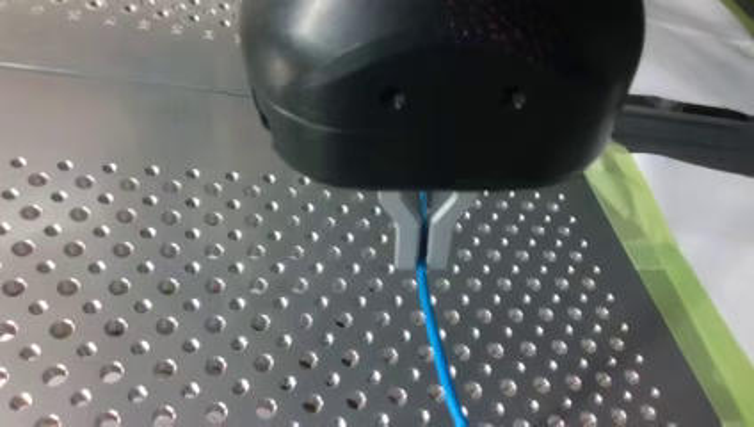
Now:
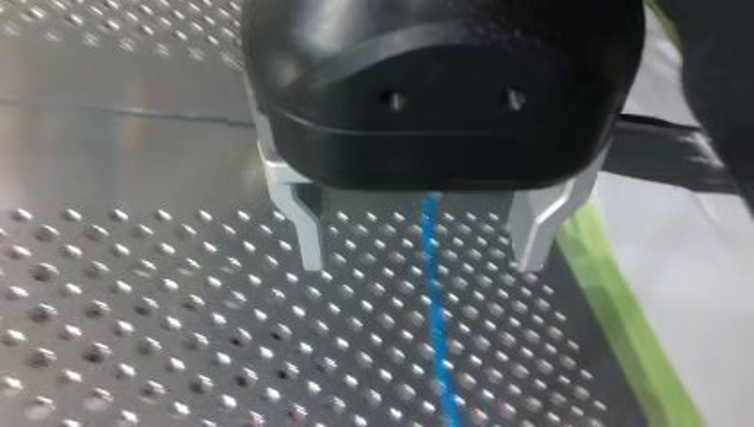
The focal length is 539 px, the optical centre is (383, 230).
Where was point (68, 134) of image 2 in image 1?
[110, 103]
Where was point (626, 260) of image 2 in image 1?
[692, 247]
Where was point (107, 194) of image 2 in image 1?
[140, 155]
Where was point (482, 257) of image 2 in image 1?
[521, 233]
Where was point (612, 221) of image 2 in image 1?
[675, 207]
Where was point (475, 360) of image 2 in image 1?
[508, 333]
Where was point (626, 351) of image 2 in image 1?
[690, 339]
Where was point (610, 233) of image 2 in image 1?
[673, 219]
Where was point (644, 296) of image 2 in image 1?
[713, 284]
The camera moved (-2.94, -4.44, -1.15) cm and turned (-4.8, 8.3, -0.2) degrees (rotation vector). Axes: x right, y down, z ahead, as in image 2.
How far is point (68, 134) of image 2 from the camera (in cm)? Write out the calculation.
In image 1: (110, 103)
Lens distortion: small
Corrected for the turn = (110, 103) rotated by (4.8, -8.3, 0.2) degrees = (-5, 39)
Shift in y = 39 - 134 = -95 px
Pixels from centre = 39 - 230 = -191 px
Depth = (focal length · move down - pixels from centre · move ahead) / shift = (539 · (-4.44) - (-191) · (-1.15)) / (-95) = (-2393.16 - 219.65) / (-95) = -2612.81 / (-95) = 27.5 cm
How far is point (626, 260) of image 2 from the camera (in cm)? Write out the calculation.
In image 1: (692, 247)
Lens distortion: small
Corrected for the turn = (692, 247) rotated by (4.8, -8.3, 0.2) degrees = (596, 203)
Shift in y = 203 - 260 = -57 px
Pixels from centre = 203 - 230 = -27 px
Depth = (focal length · move down - pixels from centre · move ahead) / shift = (539 · (-4.44) - (-27) · (-1.15)) / (-57) = (-2393.16 - 31.05) / (-57) = -2424.21 / (-57) = 42.5 cm
